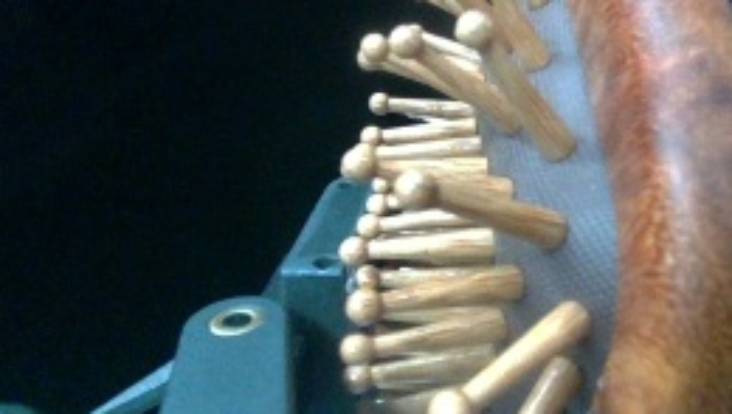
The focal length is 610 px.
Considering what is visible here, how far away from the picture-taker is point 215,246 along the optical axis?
3.970 ft

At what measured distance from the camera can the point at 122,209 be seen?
1.11 m

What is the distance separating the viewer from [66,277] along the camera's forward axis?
3.634 feet

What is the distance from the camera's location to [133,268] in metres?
1.16

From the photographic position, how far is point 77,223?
1090mm

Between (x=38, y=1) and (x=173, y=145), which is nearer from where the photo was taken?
(x=38, y=1)

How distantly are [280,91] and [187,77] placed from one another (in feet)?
0.55

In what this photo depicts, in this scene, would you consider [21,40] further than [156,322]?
No

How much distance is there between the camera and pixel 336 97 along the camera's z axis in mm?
1229

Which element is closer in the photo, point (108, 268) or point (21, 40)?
point (21, 40)

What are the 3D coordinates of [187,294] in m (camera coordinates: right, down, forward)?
(-0.330, 0.163, 1.214)

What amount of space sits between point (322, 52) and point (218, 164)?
28.7cm

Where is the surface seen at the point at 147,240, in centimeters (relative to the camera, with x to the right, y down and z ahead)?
(-38.1, 5.8, 115.0)

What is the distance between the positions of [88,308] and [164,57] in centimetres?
45.3

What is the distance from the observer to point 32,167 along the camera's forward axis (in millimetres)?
1033

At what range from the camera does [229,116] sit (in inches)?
45.12

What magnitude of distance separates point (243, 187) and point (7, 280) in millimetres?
398

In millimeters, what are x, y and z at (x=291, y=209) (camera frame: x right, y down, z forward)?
(-145, 4, 1261)

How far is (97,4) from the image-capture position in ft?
3.24

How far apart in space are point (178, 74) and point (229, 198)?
0.805 feet

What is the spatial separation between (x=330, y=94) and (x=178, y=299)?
0.48m
